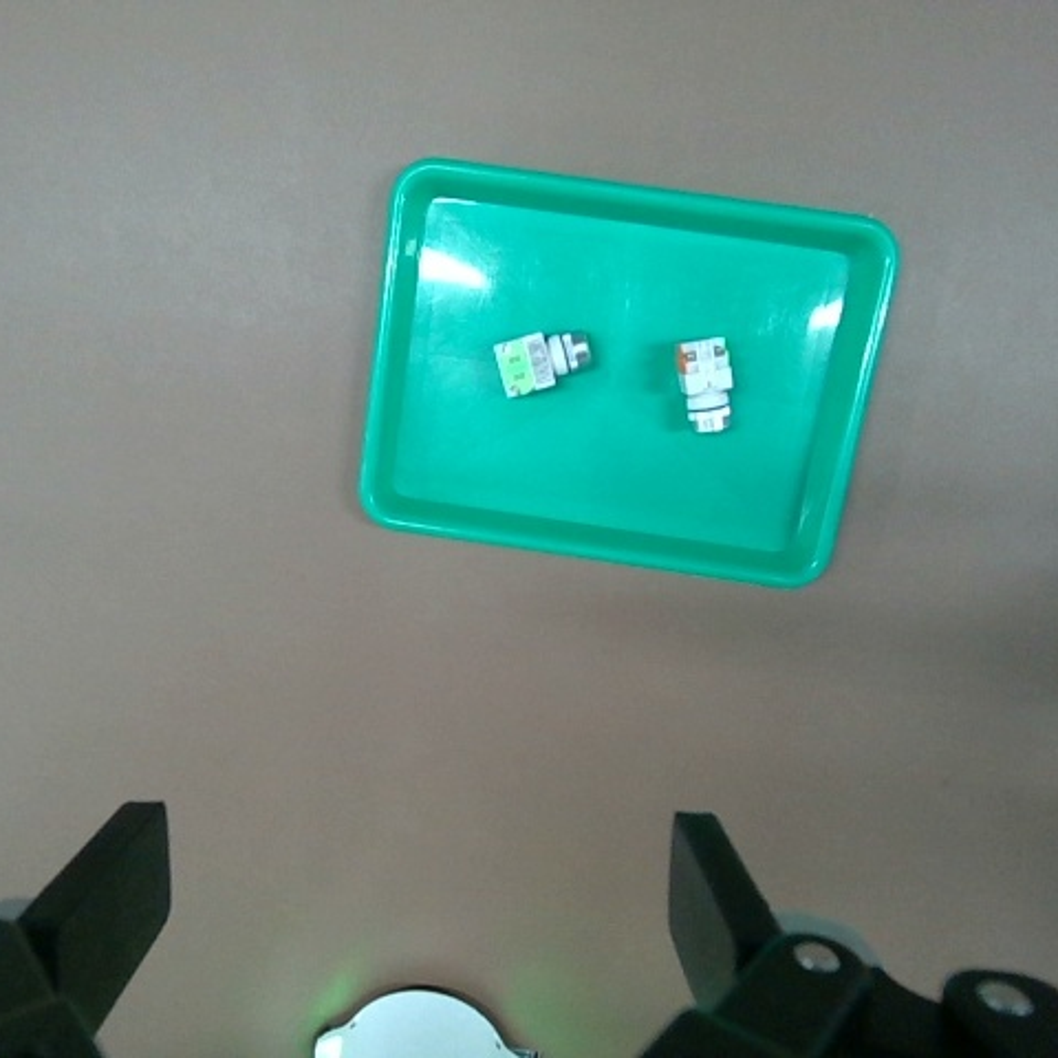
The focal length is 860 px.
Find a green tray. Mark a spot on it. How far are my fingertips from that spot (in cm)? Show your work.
Where the fingertips would meet: at (420, 861), depth ≈ 16.4 cm
Green tray: at (389, 439), depth ≈ 61.8 cm
Ahead = object depth - fingertip depth = 61.8 - 16.4 = 45.4 cm
Right of the fingertips ≈ -5.1 cm
Down from the fingertips ≈ -13.4 cm
Distance = √(ahead² + right² + down²) = √(45.4² + (-5.1)² + (-13.4)²) = 47.6 cm
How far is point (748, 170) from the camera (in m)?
0.57
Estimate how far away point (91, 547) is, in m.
0.66
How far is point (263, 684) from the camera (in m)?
0.68
